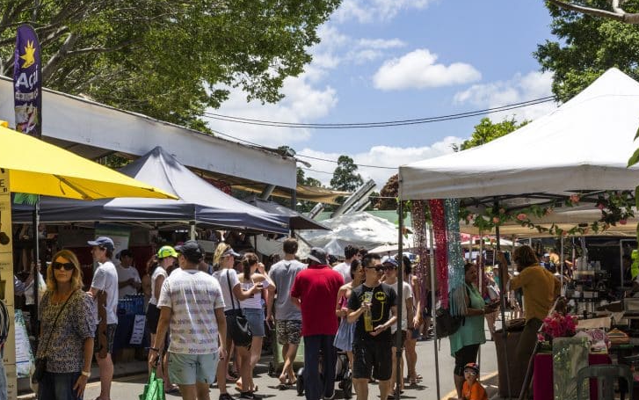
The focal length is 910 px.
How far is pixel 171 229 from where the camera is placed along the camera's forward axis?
19561mm

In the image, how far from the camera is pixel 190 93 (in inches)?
1047

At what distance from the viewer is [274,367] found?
14.5m

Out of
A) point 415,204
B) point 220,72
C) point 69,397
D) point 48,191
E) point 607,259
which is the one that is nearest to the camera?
point 69,397

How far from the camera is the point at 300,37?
22876 mm

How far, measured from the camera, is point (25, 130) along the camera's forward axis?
12.2m

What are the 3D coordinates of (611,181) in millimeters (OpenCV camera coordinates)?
(2746, -171, 8692)

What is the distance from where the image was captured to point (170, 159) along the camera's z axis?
58.4 ft

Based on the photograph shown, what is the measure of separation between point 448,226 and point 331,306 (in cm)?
178

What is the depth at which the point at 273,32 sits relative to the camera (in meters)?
21.1

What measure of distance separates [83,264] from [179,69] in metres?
5.24

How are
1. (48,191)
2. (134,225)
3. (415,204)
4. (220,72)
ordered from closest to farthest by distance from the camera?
1. (48,191)
2. (415,204)
3. (134,225)
4. (220,72)

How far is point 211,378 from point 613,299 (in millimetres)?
18681

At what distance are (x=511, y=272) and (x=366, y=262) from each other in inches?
801

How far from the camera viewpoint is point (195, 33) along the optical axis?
796 inches

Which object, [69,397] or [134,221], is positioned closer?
[69,397]

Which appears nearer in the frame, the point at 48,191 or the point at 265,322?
the point at 48,191

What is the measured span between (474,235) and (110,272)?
14.9 m

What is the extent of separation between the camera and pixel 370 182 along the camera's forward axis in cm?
3939

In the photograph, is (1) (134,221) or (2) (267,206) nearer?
(1) (134,221)

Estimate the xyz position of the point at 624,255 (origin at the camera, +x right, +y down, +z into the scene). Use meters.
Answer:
(9.51, 1.73, 28.72)

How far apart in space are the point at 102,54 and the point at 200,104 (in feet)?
24.5

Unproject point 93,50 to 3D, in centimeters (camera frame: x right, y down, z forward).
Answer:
(-528, -349, 2132)
